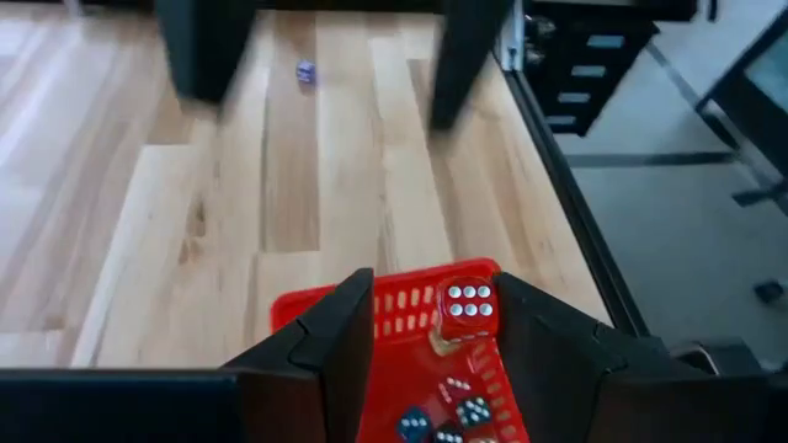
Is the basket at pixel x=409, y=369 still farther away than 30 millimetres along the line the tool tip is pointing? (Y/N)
Y.

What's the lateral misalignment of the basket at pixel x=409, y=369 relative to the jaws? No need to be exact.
Left 3 millimetres.

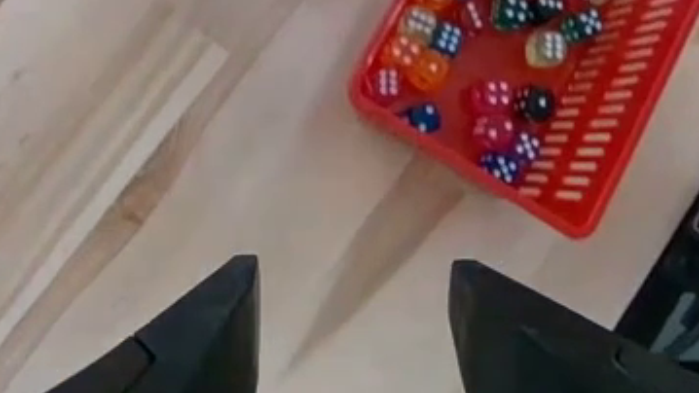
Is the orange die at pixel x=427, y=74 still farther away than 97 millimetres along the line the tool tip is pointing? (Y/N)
Y.

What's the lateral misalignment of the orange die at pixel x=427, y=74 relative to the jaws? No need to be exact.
Right 49 millimetres.

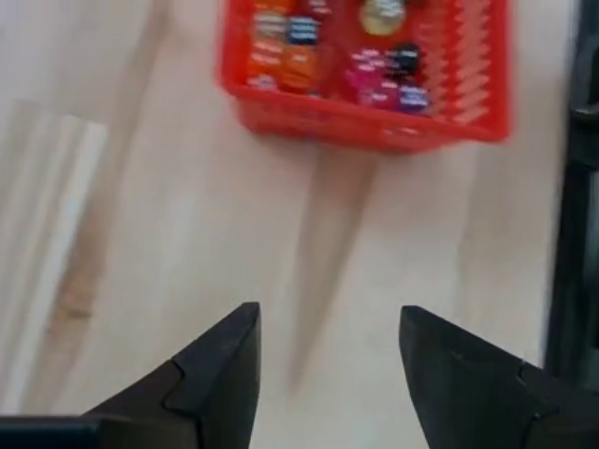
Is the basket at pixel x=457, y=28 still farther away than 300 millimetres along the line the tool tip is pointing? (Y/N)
N.

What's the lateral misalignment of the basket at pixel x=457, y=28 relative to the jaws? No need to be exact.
Right 68 millimetres.

